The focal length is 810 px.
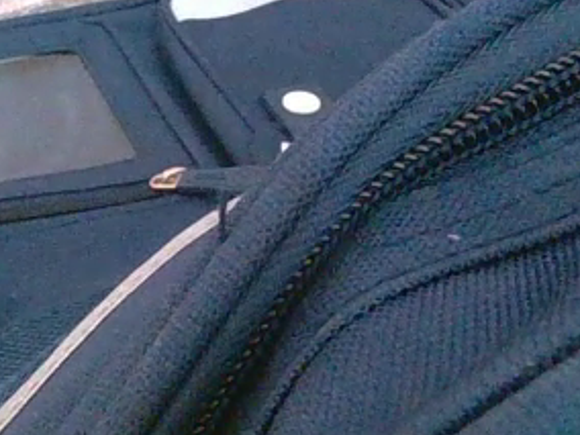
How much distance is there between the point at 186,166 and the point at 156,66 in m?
0.05

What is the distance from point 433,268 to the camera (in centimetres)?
7.0

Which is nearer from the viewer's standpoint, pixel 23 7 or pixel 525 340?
pixel 525 340

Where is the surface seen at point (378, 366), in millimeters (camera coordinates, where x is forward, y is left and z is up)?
(68, -7, -12)

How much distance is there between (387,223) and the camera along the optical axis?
75 millimetres

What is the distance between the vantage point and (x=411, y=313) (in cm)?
6.9

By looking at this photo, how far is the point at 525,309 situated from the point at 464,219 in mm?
11

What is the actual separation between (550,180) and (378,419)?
2.5 cm

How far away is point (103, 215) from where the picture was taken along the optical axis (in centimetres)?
27.1

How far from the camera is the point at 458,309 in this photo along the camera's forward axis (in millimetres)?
67

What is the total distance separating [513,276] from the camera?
67mm

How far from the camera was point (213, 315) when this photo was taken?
7.4cm

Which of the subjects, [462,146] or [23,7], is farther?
[23,7]

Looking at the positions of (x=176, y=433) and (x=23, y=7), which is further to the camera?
(x=23, y=7)

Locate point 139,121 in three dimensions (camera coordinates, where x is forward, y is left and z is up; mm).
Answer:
(298, 56, 36)

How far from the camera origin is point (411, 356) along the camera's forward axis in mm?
66

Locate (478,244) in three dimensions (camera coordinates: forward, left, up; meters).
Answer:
(0.069, -0.016, -0.002)

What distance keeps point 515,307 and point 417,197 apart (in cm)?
1.5

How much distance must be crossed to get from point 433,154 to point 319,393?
0.078ft

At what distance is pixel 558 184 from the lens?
7.0 centimetres
